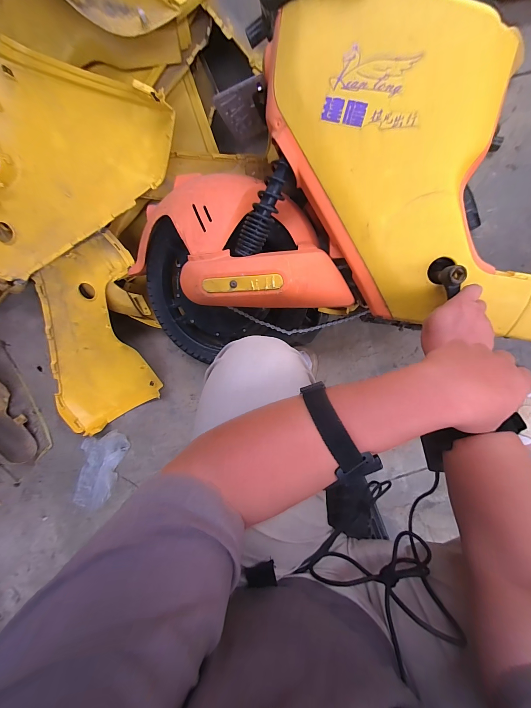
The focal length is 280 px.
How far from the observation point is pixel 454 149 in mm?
389

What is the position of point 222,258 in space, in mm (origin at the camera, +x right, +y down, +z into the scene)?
(-80, -176, 511)

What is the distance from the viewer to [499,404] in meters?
0.240

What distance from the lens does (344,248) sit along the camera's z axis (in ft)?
1.526

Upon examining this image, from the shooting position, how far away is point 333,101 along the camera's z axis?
0.395 metres

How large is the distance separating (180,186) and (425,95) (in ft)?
1.393

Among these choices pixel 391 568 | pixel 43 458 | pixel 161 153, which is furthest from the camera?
pixel 43 458

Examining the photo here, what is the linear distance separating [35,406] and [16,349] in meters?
0.189

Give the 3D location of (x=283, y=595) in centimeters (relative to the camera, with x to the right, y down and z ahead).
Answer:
(2.0, 26.4, 30.3)

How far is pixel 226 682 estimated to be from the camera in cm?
17.3

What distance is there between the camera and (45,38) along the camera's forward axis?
0.530m

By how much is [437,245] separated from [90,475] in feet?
3.429

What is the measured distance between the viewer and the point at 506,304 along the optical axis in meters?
0.431

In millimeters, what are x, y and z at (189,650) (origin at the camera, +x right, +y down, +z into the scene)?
(-42, 166, 155)

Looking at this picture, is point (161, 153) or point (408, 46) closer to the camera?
point (408, 46)

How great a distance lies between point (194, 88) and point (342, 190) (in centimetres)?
48.7

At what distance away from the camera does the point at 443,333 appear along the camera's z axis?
0.387 meters

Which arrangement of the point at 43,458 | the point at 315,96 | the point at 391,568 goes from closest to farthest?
the point at 391,568
the point at 315,96
the point at 43,458

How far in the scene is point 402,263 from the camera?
0.446 metres

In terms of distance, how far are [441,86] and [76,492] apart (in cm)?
122.1

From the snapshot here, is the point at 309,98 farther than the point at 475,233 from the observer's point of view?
No

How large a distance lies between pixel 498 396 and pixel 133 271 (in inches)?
26.49

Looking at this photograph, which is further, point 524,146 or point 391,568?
point 524,146
